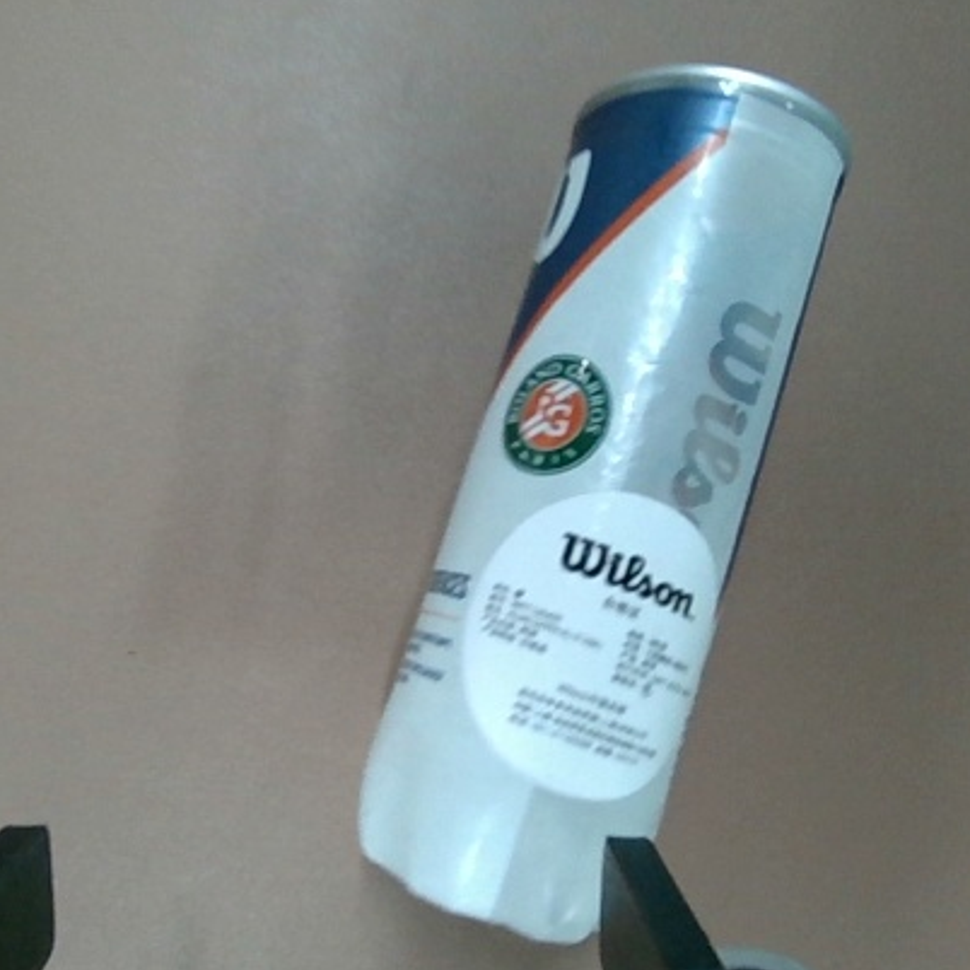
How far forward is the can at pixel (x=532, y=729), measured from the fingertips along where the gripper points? 5.0cm
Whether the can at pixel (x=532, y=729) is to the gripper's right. Yes
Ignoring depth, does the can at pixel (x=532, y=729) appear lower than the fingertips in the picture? No
